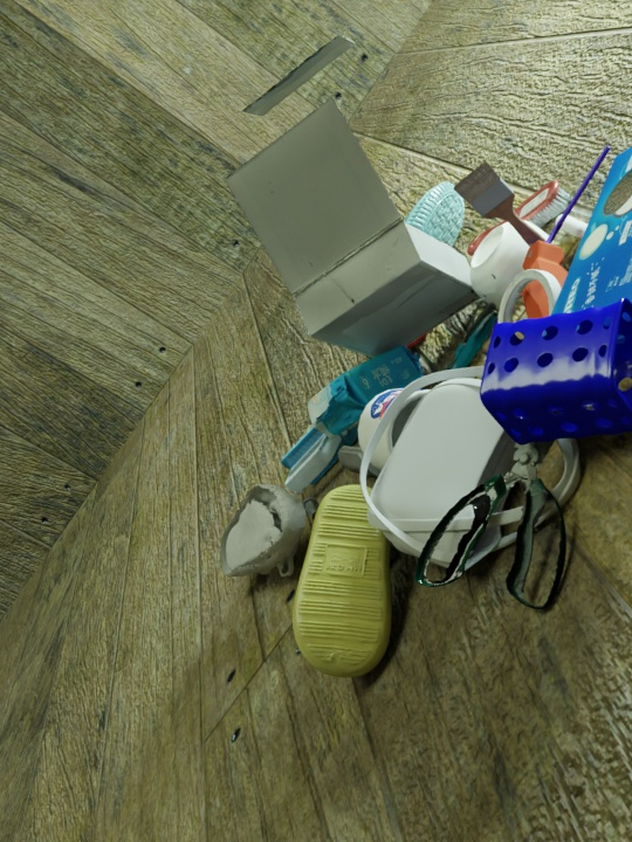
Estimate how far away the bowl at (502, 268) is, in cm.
123.0
